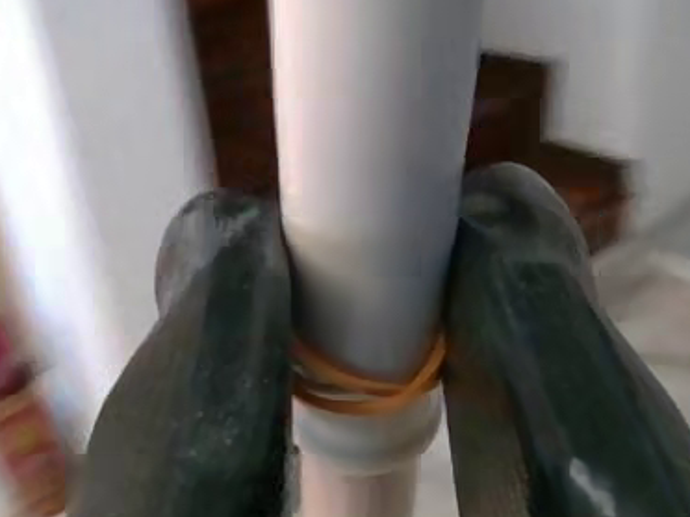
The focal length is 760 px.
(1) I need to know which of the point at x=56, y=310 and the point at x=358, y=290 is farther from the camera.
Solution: The point at x=56, y=310 is the farther one.
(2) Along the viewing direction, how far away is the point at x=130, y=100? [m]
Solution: It's 0.780 m away.
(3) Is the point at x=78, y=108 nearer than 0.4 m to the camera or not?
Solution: No
